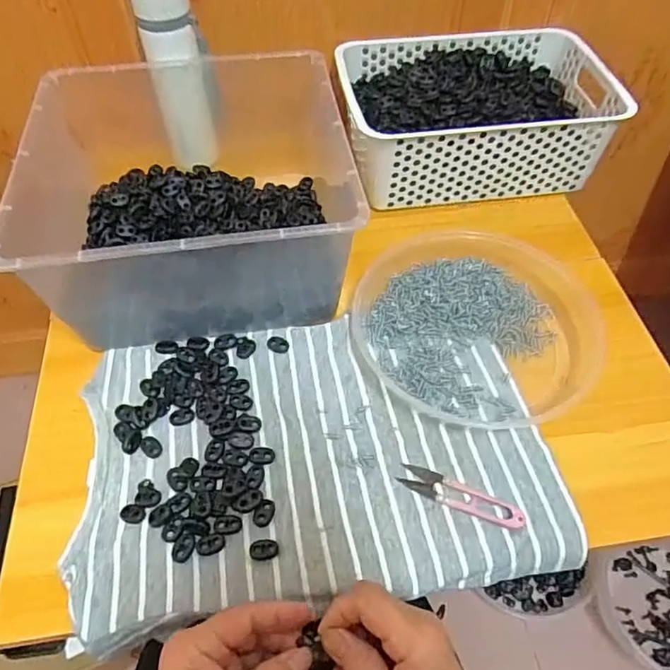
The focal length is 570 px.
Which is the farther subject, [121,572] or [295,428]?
[295,428]

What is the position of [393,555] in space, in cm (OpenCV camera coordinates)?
(4.5, 17.0, 43.6)

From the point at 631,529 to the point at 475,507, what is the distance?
0.204m

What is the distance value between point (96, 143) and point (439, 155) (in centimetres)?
41.4

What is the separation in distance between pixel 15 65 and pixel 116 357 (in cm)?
40.4

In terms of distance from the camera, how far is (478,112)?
0.673 m

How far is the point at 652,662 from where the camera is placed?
0.796m

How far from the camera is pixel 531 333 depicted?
0.562m

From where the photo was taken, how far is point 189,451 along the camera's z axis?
0.486 meters

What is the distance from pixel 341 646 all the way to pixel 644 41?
0.851m

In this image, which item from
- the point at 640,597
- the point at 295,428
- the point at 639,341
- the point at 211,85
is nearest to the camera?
the point at 295,428

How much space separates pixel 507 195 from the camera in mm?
683

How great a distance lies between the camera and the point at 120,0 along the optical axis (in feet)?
2.069

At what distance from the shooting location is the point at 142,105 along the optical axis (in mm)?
699

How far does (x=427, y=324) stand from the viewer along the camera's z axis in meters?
0.560

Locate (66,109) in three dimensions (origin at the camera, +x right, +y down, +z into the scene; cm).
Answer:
(-30.8, -26.0, 65.0)

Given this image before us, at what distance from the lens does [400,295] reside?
575mm

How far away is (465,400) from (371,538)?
15.4 cm

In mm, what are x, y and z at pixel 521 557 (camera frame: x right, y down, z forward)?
(143, 171, 434)

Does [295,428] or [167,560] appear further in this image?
[295,428]

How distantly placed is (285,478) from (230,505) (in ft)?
0.163

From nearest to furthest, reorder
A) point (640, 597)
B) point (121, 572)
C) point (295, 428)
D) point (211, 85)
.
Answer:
point (121, 572) < point (295, 428) < point (211, 85) < point (640, 597)
